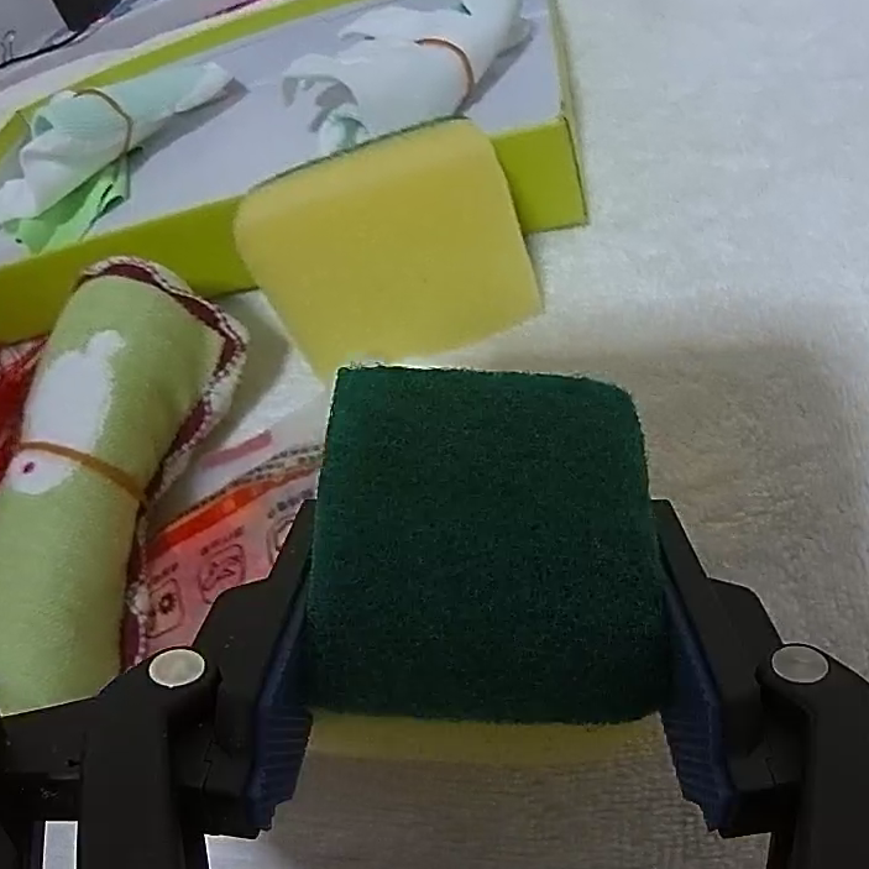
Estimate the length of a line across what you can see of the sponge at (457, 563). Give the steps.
Actual size ≈ 4.5 cm
Edges: (310, 558), (660, 572)
Size in pixels = √((660 - 310)² + (572 - 558)²) = 350 px
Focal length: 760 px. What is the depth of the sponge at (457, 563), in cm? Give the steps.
Distance from the camera = focal length × actual size / size in pixels = 760 × 4.5 / 350 = 9.8 cm
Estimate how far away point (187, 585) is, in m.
0.14
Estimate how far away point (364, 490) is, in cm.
9.9
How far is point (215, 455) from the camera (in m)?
0.18
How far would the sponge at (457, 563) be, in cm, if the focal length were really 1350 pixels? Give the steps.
Distance from the camera = focal length × actual size / size in pixels = 1350 × 4.5 / 350 = 17.4 cm
